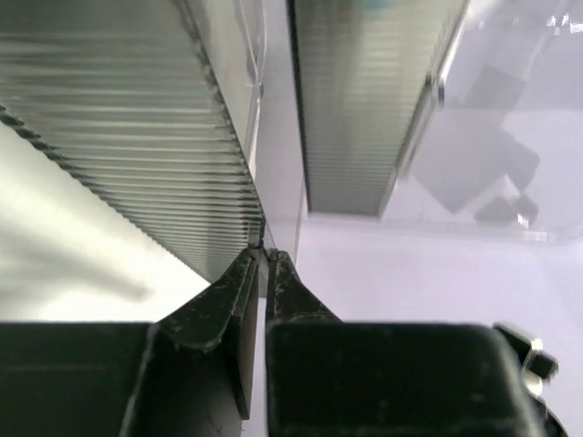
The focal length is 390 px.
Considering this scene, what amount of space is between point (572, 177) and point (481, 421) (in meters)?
0.762

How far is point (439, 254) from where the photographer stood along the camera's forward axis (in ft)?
2.101

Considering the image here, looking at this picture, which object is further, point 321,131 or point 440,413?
point 321,131

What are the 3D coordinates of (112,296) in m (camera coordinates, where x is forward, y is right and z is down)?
(0.228, -0.106, 0.046)

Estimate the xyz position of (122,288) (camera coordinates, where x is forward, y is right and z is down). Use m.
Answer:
(0.237, -0.104, 0.043)

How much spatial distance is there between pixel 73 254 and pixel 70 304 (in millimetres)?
25

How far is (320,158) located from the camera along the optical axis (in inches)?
8.95

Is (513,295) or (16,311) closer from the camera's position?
(16,311)

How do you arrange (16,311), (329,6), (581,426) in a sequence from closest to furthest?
(329,6) < (16,311) < (581,426)

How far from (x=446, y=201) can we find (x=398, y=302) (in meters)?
0.185

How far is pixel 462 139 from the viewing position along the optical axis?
66.7 cm

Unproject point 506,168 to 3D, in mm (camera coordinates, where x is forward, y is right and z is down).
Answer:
(655, 356, -84)

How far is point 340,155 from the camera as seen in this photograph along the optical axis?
8.65 inches

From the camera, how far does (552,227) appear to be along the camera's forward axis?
0.634 m

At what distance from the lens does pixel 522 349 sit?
1.289ft

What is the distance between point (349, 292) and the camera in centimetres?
64.0

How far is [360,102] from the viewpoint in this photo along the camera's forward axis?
0.552 feet

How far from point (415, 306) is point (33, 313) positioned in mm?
568

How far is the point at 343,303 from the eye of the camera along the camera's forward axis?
637mm

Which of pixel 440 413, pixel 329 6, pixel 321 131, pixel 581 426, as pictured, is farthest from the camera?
pixel 581 426

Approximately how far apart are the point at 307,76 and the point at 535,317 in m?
0.627

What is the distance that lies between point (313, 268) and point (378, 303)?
11.7cm

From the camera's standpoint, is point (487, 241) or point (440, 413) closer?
point (440, 413)
